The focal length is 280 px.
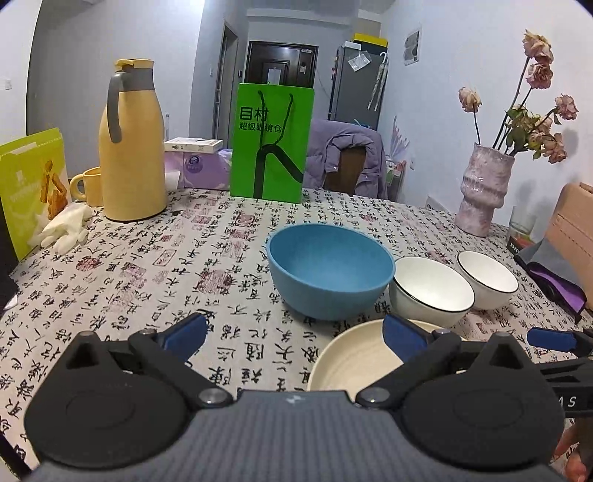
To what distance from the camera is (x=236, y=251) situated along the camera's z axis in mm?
424

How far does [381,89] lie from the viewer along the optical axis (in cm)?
266.0

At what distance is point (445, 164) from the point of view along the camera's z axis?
1.431 meters

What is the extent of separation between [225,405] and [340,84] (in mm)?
3238

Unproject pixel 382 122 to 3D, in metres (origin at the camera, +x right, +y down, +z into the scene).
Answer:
(0.943, -1.336, 2.683)

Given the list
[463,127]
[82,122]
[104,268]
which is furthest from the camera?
[82,122]

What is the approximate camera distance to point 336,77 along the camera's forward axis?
2.669 m

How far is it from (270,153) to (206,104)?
2.847 m

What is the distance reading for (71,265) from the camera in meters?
0.321

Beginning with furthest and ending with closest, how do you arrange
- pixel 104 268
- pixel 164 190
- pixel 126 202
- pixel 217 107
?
1. pixel 217 107
2. pixel 164 190
3. pixel 126 202
4. pixel 104 268

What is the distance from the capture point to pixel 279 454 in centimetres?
4.1

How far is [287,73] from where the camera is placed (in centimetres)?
407.8

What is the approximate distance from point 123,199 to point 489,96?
1505 mm

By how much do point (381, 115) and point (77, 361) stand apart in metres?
3.183

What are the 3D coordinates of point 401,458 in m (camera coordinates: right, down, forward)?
(0.020, 0.040, 0.038)

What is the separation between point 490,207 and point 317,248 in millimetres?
538

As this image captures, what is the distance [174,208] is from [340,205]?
39.4cm

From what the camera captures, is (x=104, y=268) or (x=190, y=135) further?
(x=190, y=135)

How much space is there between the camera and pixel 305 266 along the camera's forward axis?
1.205 ft

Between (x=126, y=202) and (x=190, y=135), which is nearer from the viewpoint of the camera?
(x=126, y=202)

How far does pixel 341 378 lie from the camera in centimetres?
22.2

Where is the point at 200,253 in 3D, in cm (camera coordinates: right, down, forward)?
(-14.3, 1.1, 40.4)

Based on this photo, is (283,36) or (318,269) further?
(283,36)
